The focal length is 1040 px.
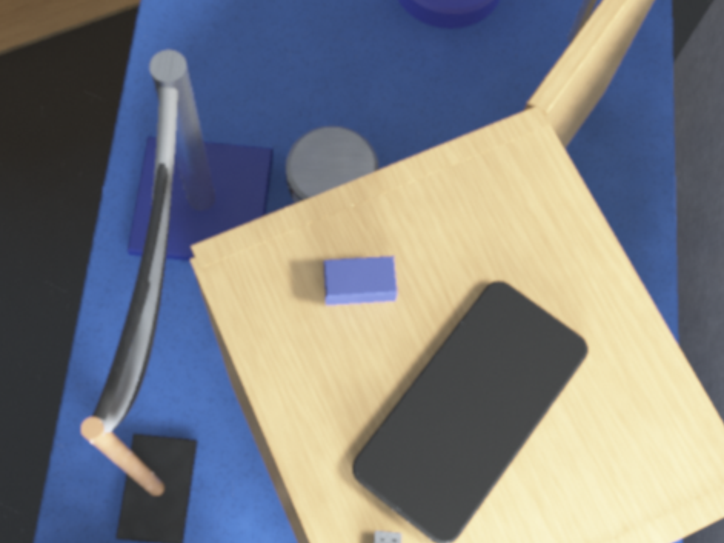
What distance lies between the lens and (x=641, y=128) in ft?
3.318

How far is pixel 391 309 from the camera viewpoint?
0.593m

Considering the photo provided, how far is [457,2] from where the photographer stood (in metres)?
1.008

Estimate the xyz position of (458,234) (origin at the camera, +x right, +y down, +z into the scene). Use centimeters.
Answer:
(5.7, -2.2, 61.0)

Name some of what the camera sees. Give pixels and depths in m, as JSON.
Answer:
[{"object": "can", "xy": [328, 160], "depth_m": 0.947}, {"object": "phone", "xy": [469, 413], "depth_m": 0.567}]

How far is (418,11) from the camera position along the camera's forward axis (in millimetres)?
1022

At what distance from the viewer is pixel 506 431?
22.25 inches

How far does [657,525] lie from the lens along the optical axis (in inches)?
22.07

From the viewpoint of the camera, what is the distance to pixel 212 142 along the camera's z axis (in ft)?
3.235

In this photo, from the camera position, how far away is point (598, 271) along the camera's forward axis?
23.87 inches
